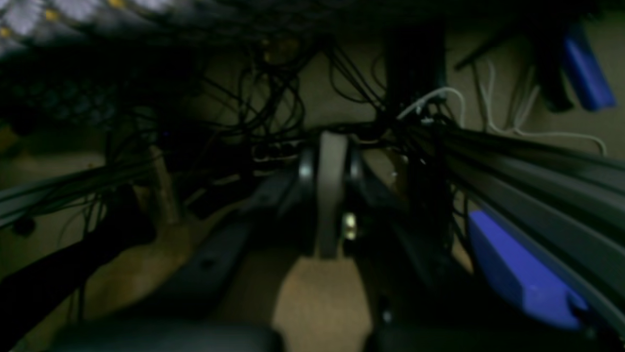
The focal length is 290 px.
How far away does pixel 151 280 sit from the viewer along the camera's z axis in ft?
3.849

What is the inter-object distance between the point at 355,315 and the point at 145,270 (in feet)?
2.737

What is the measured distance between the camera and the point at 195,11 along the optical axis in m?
0.135

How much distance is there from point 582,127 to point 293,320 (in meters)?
1.114

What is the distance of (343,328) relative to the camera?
3.376 feet

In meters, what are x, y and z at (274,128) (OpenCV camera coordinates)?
(-0.118, -0.148, 0.908)

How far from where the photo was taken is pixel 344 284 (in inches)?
39.69

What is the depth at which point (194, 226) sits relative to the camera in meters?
1.081

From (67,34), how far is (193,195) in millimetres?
922

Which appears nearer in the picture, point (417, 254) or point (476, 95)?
point (417, 254)

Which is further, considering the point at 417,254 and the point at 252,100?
the point at 252,100

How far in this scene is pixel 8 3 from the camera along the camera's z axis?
0.488 ft

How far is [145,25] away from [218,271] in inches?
5.46

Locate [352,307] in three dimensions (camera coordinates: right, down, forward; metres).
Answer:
(0.142, 0.460, 1.010)

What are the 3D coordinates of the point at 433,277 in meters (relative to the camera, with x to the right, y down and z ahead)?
(0.025, 0.021, 0.059)

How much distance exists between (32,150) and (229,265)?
1396 mm

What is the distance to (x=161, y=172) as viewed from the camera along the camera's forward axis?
99.3cm

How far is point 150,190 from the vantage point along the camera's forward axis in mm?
1066

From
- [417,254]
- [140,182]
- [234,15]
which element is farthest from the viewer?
[140,182]

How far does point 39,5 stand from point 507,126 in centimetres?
97.5

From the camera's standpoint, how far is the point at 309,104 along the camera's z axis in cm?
87.2

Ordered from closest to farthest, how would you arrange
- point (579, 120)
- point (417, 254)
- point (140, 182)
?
point (417, 254), point (579, 120), point (140, 182)

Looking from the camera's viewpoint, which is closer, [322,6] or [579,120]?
[322,6]
